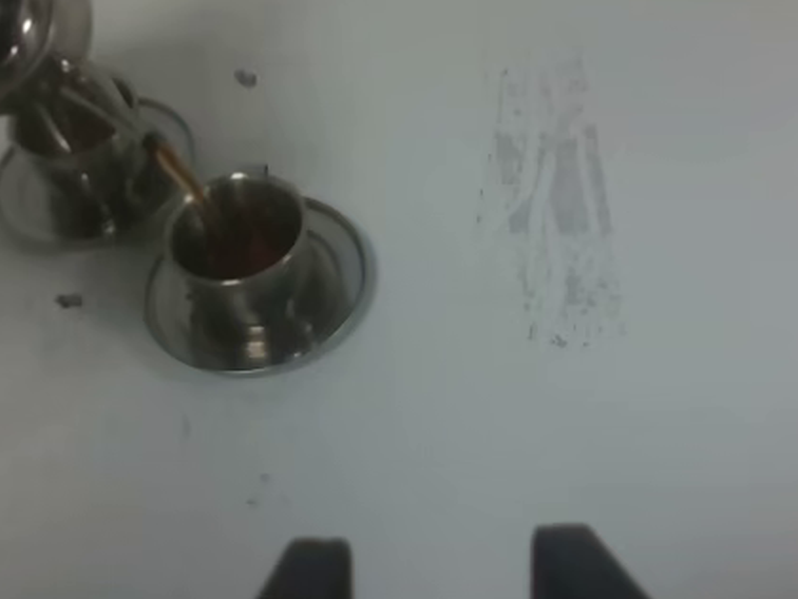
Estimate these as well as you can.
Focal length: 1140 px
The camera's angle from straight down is 39 degrees.
